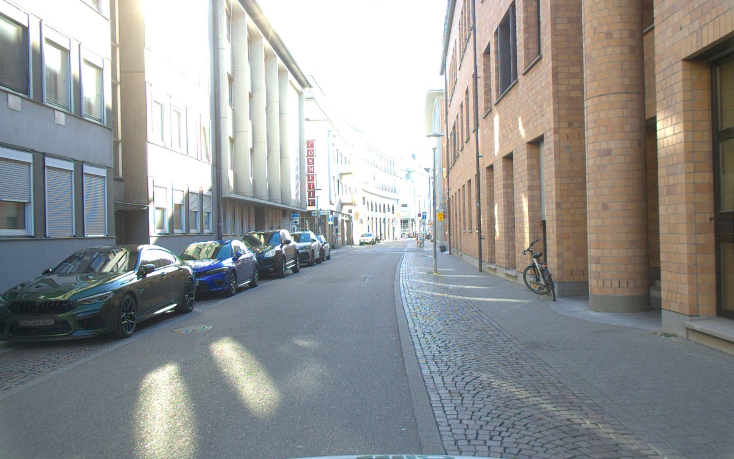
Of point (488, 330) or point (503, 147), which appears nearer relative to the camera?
point (488, 330)

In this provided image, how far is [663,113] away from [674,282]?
2215 mm

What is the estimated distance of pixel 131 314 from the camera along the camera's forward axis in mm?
9963

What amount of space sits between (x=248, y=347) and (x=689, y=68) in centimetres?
663

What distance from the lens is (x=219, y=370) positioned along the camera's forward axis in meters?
6.71

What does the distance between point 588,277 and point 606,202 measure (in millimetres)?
3218

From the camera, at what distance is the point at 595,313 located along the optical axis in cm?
1017

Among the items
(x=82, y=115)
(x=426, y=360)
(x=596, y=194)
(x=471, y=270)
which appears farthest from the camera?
(x=471, y=270)

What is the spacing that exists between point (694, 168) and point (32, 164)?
1200 centimetres

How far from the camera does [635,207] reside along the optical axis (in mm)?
10405

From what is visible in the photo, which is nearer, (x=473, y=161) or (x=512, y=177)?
(x=512, y=177)

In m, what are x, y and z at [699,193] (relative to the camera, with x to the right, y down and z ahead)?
(4.18, -0.39, 7.92)

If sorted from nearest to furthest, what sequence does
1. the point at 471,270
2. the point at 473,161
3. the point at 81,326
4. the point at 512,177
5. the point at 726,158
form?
the point at 726,158
the point at 81,326
the point at 512,177
the point at 471,270
the point at 473,161

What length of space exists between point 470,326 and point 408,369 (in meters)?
2.99

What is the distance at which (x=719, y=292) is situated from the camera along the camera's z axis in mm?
7901

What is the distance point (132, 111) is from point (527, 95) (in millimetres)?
11516

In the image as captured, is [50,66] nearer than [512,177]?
Yes

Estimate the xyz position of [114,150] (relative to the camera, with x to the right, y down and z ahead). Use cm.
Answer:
(-679, -187, 1622)

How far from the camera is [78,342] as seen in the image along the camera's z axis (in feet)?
31.2

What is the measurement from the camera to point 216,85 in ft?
84.3

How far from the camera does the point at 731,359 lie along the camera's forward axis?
6.63m

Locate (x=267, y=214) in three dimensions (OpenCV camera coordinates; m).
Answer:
(-6.26, -0.65, 36.58)

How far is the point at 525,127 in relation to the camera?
15.6 meters
